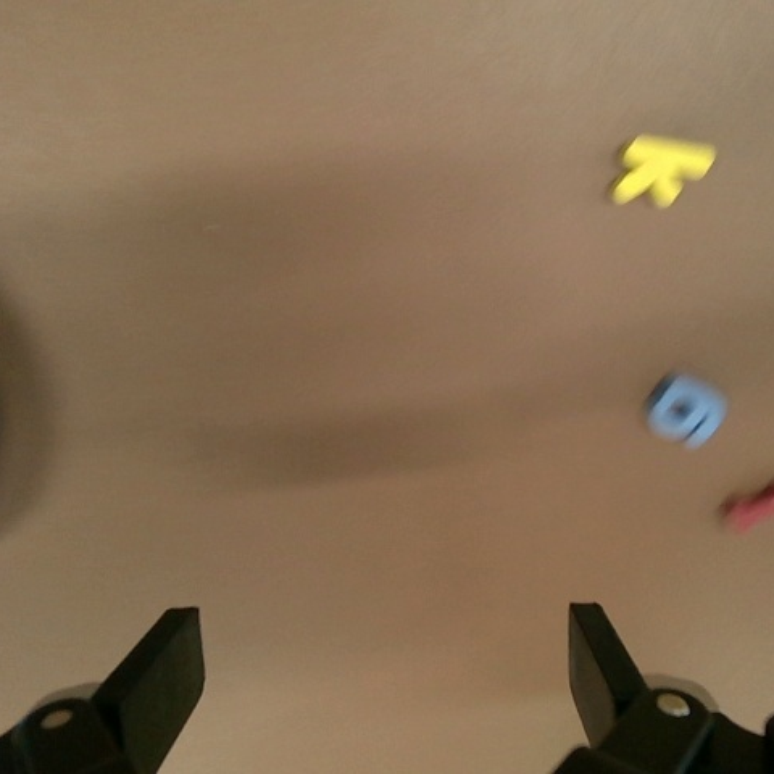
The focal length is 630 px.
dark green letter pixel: no dark green letter visible
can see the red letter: yes
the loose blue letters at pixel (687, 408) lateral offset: right by 13.1 cm
